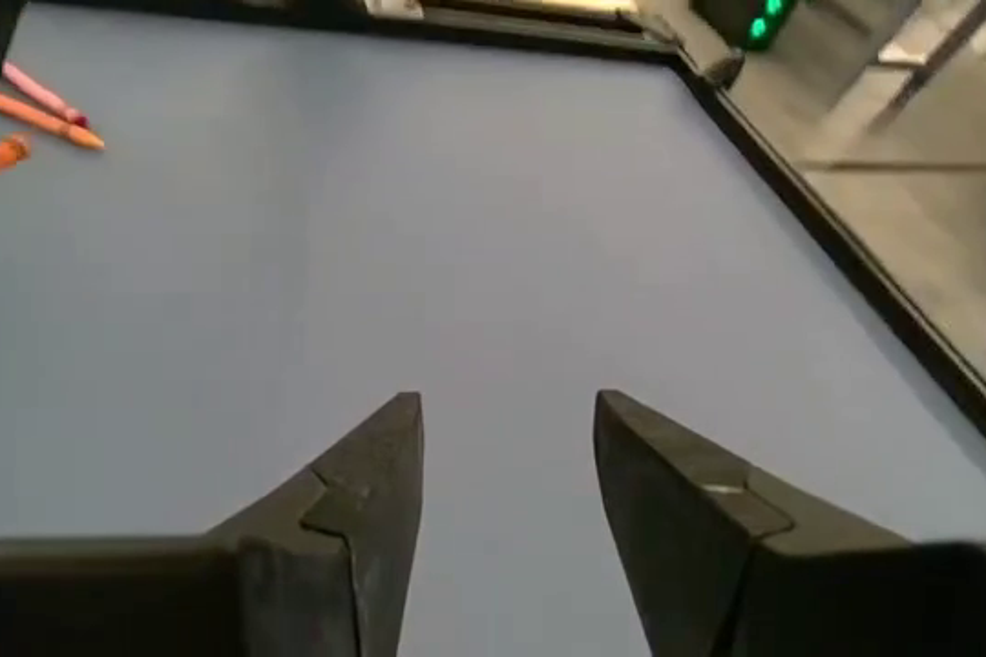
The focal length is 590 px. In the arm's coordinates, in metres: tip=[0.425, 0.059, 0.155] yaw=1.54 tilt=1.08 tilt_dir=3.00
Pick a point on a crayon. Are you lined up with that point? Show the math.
Crayon: at (86, 143)
Where the gripper would land if it went straight down: (394, 635)
Error right in the picture: about -0.200 m
Error up in the picture: about 0.249 m
Picture right, in the arm's axes = (cos(yaw), sin(yaw)) = (cos(1.54), sin(1.54)) = (0.031, 1.000)
Picture up, in the arm's axes = (-sin(yaw), cos(yaw)) = (-1.000, 0.031)
Move = error right * picture right + error up * picture up = -0.200 * (0.031, 1.000) + 0.249 * (-1.000, 0.031) = (-0.255, -0.192) m
Target = tip + move = (0.425, 0.059) + (-0.255, -0.192) = (0.170, -0.133) m
Length of the move = sqrt((-0.255)^2 + (-0.192)^2) = 0.319 m
Lined up (within 0.02 m)? 0.319 >= 0.02, so no
